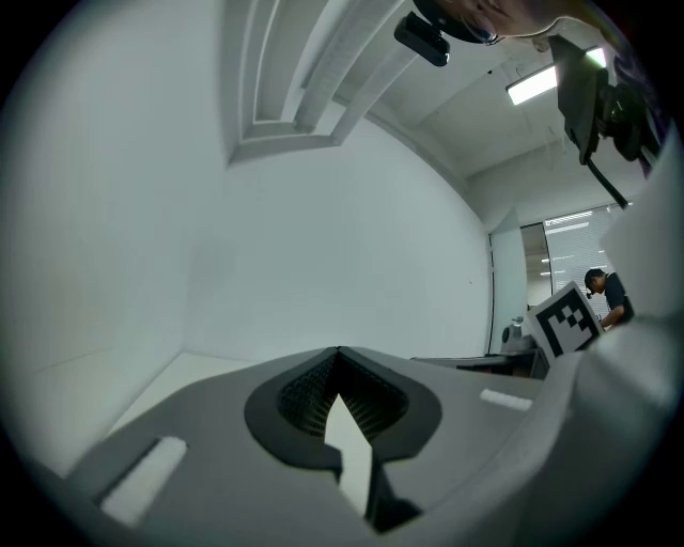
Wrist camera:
Prompt: Compare point (373, 240) with point (219, 313): which one is closer to the camera?
a) point (219, 313)
b) point (373, 240)
Response: a

Prompt: Compare point (388, 216) with point (331, 343): which one is closer to the camera?
a) point (388, 216)
b) point (331, 343)
Response: b

Prompt: Compare point (260, 270) with point (373, 173): which one is closer to the camera?
a) point (373, 173)
b) point (260, 270)
Response: b

